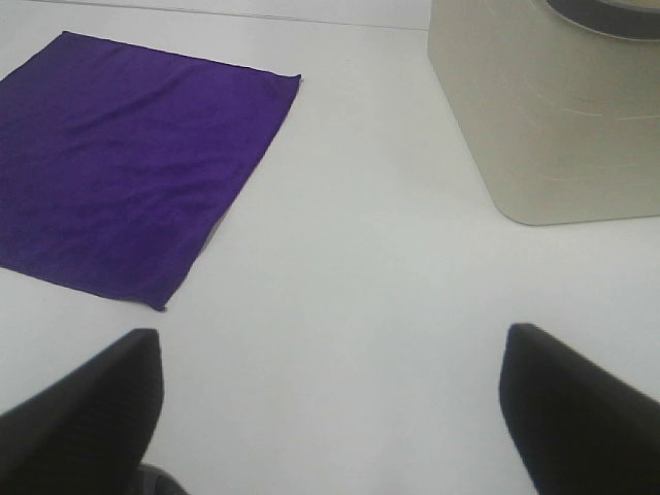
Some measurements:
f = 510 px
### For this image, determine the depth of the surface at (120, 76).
567 mm

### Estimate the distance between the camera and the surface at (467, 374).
367 mm

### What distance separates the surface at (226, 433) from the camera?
337 mm

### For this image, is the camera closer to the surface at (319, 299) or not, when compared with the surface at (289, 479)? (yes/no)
no

